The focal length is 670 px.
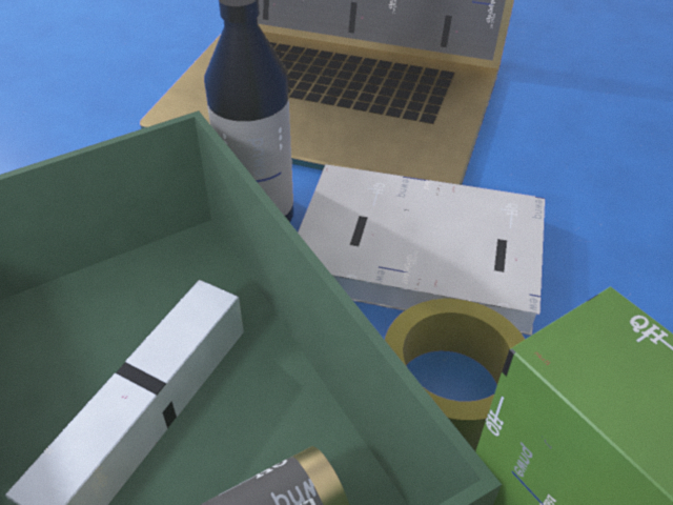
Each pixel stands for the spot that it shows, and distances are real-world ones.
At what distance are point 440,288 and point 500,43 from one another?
387 millimetres

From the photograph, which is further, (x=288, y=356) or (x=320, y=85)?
(x=320, y=85)

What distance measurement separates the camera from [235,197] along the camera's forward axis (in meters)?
0.54

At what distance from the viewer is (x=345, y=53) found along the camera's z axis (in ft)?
2.76

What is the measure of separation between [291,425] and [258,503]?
0.10 m

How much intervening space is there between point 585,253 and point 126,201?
0.41 metres

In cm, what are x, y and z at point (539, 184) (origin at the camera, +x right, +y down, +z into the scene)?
(20.2, -6.8, 68.4)

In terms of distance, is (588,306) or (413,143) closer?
(588,306)

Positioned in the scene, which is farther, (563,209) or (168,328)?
(563,209)

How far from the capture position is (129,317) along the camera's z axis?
55.4 cm

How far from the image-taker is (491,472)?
0.34m

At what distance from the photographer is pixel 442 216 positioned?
0.61m

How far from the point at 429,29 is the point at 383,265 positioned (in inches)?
15.00

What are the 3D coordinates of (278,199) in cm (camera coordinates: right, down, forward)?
(-5.3, -4.8, 60.5)

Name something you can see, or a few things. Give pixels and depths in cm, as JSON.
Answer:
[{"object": "laptop", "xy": [375, 81], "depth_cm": 79.3}, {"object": "book", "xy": [428, 242], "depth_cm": 58.5}, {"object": "bottle", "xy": [251, 101], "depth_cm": 52.3}]

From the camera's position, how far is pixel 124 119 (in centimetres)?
76.0

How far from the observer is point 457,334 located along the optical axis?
521mm

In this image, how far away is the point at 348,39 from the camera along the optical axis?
2.793ft
